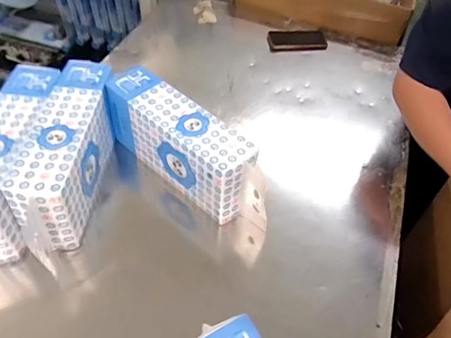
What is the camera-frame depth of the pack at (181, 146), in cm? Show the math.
Opposite edges: (107, 81), (242, 189)
Real size across the line of sight: about 34.2 cm
Size in the image = sqrt((242 - 107)^2 + (189 - 81)^2) = 173 px
Focal length: about 420 px
Distance from the camera = focal length * real size / size in the image = 420 * 34.2 / 173 = 83.0 cm
